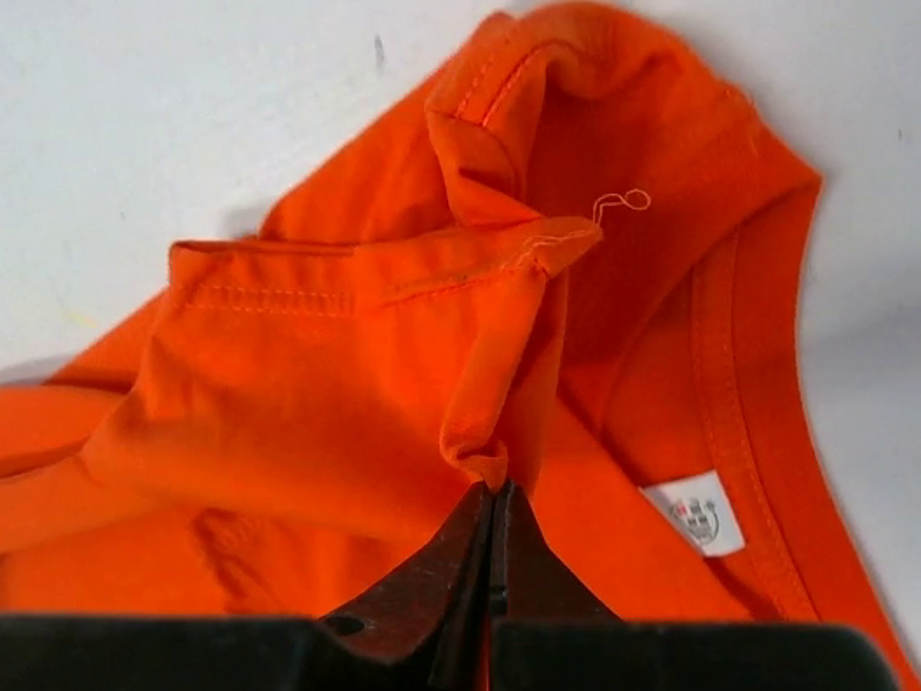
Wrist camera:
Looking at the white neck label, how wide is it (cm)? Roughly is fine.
2 cm.
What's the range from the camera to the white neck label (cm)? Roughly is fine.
21 cm.
